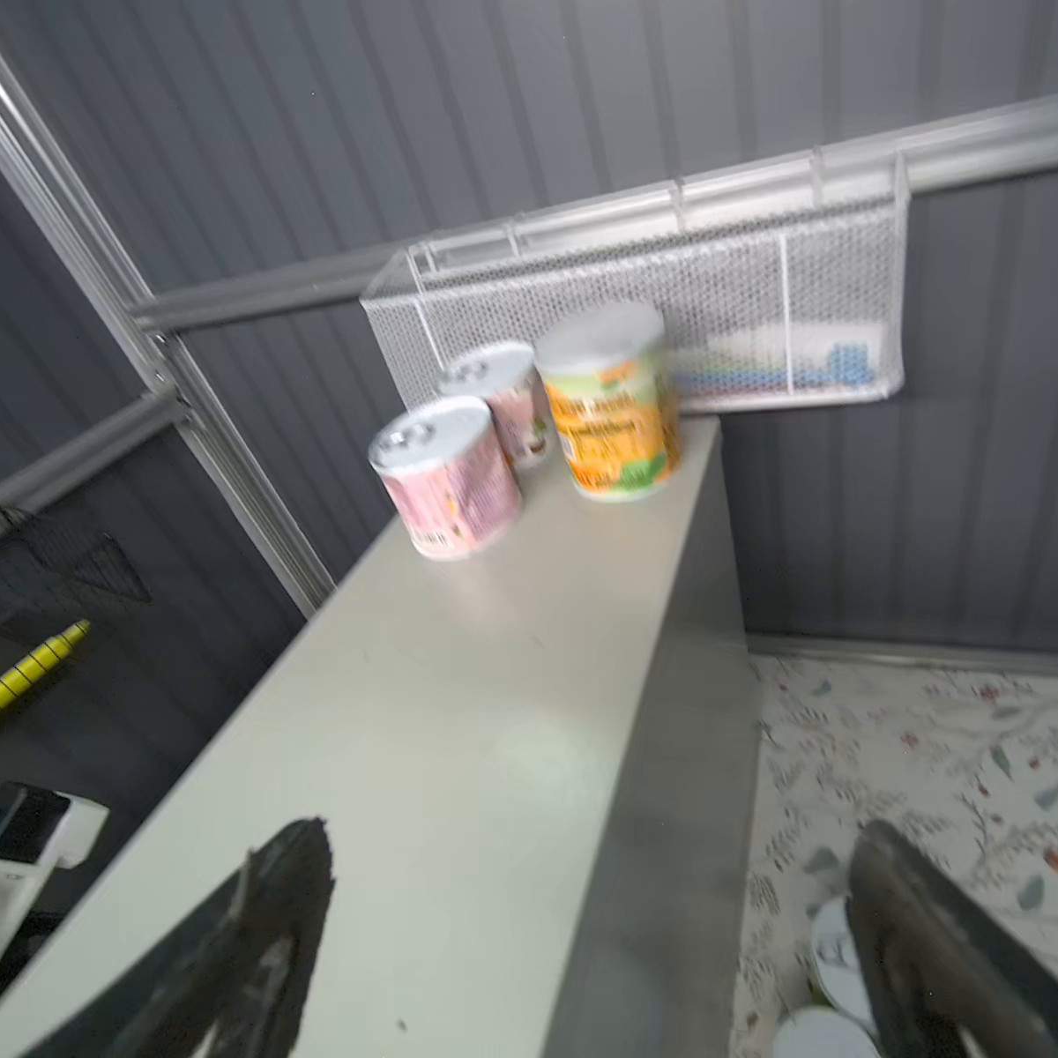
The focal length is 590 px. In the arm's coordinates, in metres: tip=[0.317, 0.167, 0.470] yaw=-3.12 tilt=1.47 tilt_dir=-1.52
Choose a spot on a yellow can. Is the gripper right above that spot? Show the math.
Yellow can: at (605, 372)
Going straight down, the gripper lands: below the image
Offset right in the image: about 0.007 m
Offset up in the image: about 0.250 m
Image right, in the arm's axes = (cos(yaw), sin(yaw)) = (cos(-3.12), sin(-3.12)) = (-1.000, -0.022)
Image up, in the arm's axes = (-sin(yaw), cos(yaw)) = (0.022, -1.000)
Move = offset right * image right + offset up * image up = 0.007 * (-1.000, -0.022) + 0.250 * (0.022, -1.000) = (-0.002, -0.250) m
Target = tip + move = (0.317, 0.167) + (-0.002, -0.250) = (0.315, -0.083) m
Length of the move = sqrt((-0.002)^2 + (-0.250)^2) = 0.250 m
Lined up (within 0.02 m)? 0.250 >= 0.02, so no
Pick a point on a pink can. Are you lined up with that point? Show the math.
Pink can: at (440, 465)
Going straight down, the gripper lands: below the image
Offset right in the image: about -0.091 m
Offset up in the image: about 0.237 m
Image right, in the arm's axes = (cos(yaw), sin(yaw)) = (cos(-3.12), sin(-3.12)) = (-1.000, -0.022)
Image up, in the arm's axes = (-sin(yaw), cos(yaw)) = (0.022, -1.000)
Move = offset right * image right + offset up * image up = -0.091 * (-1.000, -0.022) + 0.237 * (0.022, -1.000) = (0.096, -0.235) m
Target = tip + move = (0.317, 0.167) + (0.096, -0.235) = (0.413, -0.068) m
Length of the move = sqrt(0.096^2 + (-0.235)^2) = 0.254 m
Lined up (within 0.02 m)? 0.254 >= 0.02, so no
